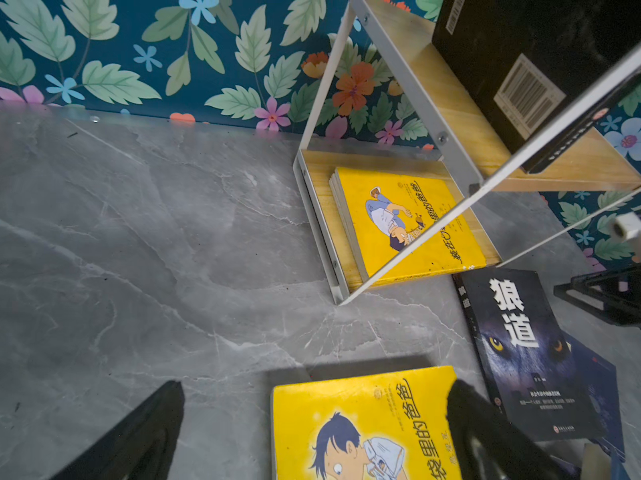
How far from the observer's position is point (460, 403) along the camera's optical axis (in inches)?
3.38

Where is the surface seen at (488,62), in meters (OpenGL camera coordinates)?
(0.115, 0.114, -0.187)

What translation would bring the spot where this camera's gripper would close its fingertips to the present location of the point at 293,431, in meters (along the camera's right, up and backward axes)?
(-0.021, -0.098, -0.130)

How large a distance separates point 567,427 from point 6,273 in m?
0.617

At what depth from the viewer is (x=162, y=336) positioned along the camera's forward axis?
0.237 meters

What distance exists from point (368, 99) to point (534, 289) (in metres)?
0.398

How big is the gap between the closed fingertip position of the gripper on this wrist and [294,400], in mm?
163

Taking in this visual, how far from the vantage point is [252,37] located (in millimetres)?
336

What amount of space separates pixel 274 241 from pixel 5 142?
283 millimetres

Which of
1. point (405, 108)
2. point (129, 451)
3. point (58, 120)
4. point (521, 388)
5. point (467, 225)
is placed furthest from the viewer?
point (405, 108)

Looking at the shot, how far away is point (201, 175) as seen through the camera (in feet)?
1.099

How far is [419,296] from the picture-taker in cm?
37.6

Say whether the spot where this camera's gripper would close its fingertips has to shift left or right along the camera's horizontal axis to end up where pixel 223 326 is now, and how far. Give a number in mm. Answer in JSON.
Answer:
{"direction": "left", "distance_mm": 93}

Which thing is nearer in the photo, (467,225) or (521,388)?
(521,388)

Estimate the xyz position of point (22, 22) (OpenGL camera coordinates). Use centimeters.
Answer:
(-29.2, 20.1, -26.1)

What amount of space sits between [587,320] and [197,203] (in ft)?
2.273

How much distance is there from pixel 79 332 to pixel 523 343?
0.511 meters

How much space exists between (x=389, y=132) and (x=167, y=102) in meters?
0.391

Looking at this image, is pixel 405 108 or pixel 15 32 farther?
pixel 405 108

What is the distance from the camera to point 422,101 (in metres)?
0.179

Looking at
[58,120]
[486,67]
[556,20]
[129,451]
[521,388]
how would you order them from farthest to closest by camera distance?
[521,388] → [58,120] → [486,67] → [556,20] → [129,451]

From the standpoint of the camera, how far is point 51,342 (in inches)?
8.13

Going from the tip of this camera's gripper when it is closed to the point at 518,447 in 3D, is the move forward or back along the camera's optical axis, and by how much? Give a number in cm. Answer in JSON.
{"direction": "back", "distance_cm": 3.0}

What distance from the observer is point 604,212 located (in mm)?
641

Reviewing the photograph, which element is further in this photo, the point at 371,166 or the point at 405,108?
the point at 405,108

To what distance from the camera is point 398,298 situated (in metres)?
0.360

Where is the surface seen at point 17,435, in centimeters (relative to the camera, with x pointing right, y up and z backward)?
(-20.5, -12.4, -17.7)
